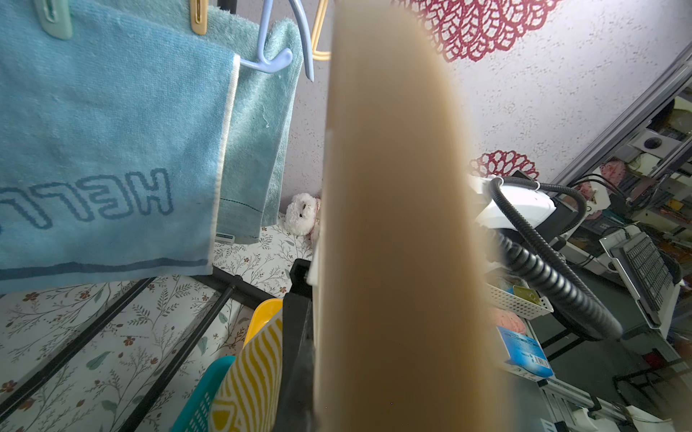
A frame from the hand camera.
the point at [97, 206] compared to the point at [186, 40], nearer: point at [186, 40]
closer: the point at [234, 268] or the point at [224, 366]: point at [224, 366]
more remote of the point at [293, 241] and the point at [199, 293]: point at [293, 241]
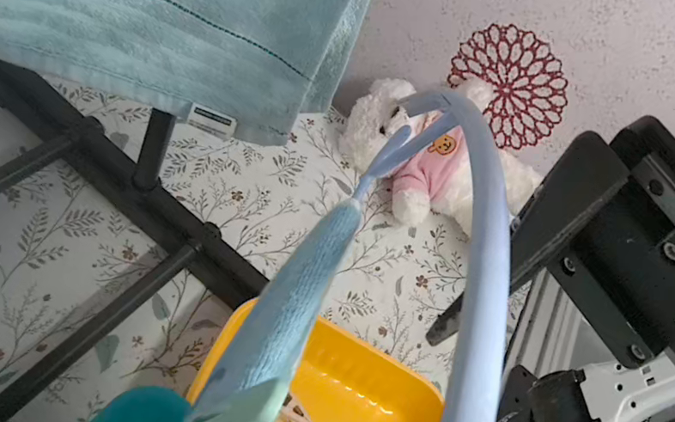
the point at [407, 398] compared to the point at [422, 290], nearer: point at [407, 398]
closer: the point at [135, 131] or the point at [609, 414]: point at [609, 414]
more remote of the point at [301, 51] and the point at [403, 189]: point at [403, 189]
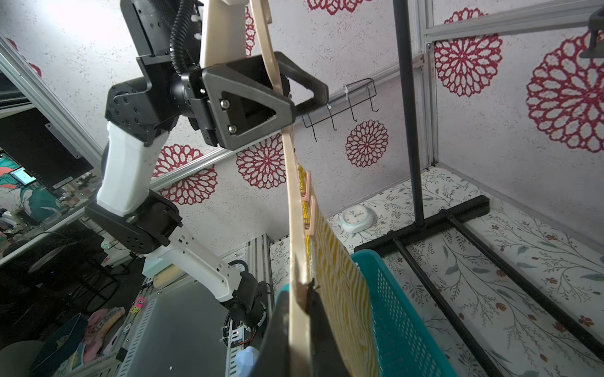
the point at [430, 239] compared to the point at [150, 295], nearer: point at [430, 239]
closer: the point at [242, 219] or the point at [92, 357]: point at [242, 219]
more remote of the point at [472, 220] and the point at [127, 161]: point at [472, 220]
